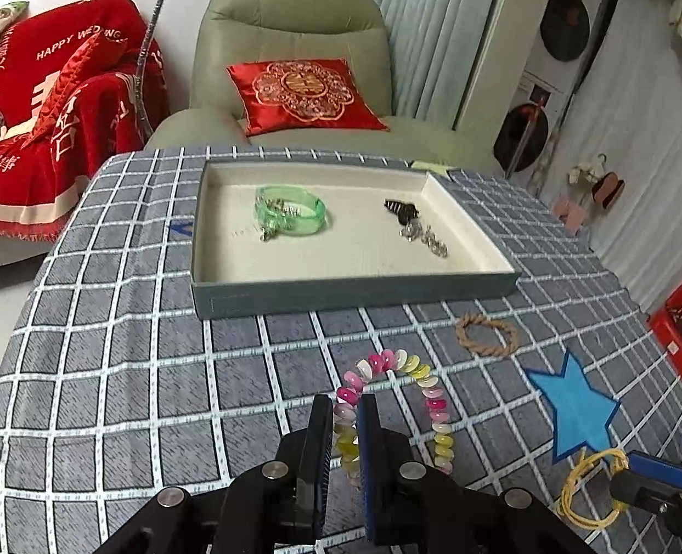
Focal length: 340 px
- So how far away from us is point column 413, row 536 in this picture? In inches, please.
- It's roughly 2.3 inches from the lens.
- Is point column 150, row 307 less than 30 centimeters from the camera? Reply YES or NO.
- YES
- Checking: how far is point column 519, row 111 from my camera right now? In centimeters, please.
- 158.8 centimeters.
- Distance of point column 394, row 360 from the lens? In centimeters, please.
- Estimated at 13.7 centimeters.
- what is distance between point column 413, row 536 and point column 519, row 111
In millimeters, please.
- Approximately 2102 millimeters.
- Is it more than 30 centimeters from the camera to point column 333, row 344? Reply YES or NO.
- NO
